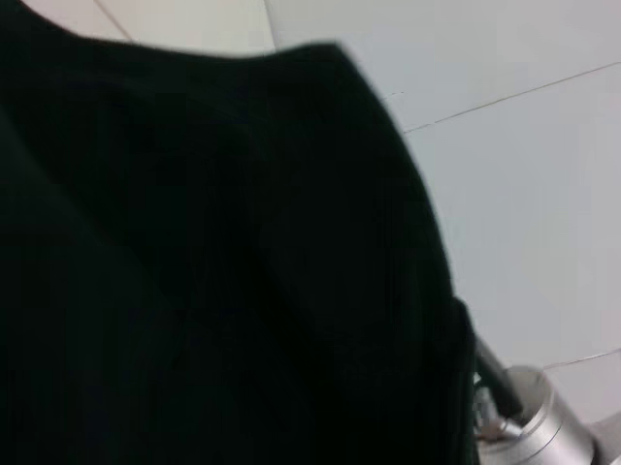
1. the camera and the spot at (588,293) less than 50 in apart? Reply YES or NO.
YES
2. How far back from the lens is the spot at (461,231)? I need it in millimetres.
781 mm
